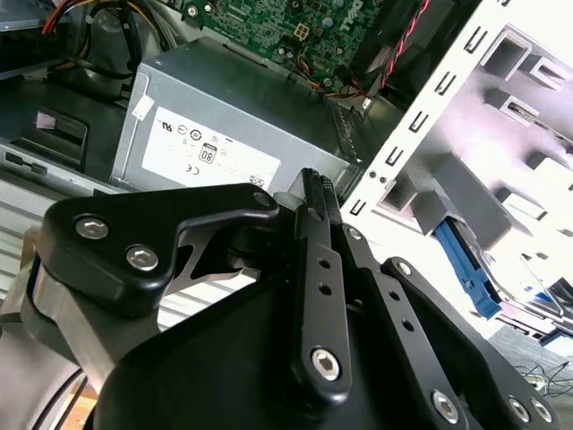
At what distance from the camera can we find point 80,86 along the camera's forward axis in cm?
33.6

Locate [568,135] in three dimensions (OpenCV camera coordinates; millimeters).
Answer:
(285, -78, 353)

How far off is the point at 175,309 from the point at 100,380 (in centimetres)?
47.1

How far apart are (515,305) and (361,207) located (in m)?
0.169

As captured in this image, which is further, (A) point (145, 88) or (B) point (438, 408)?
(A) point (145, 88)

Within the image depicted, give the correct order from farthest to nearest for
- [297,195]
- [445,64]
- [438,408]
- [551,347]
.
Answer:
[551,347] → [445,64] → [297,195] → [438,408]

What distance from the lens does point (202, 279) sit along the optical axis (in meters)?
0.106

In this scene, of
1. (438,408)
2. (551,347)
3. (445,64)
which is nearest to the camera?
(438,408)

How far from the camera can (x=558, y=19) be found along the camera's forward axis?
0.306m

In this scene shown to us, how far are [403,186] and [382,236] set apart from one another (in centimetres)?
8.8

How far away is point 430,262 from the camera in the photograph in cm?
45.5

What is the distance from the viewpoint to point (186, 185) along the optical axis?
0.228 m

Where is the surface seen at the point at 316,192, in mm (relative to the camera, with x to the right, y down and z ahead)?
(12, -9, 144)

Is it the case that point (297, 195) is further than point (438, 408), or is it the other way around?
point (297, 195)

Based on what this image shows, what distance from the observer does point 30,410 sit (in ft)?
1.156

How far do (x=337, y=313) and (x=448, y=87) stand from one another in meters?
0.147

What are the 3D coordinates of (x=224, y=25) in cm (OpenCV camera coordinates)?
(-5.3, -16.2, 30.3)

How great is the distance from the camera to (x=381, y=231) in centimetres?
43.2

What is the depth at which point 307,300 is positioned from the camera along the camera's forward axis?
77 millimetres

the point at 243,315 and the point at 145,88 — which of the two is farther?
the point at 145,88

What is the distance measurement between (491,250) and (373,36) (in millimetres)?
178

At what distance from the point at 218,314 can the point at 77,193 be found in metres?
0.193

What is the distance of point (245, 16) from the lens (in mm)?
298
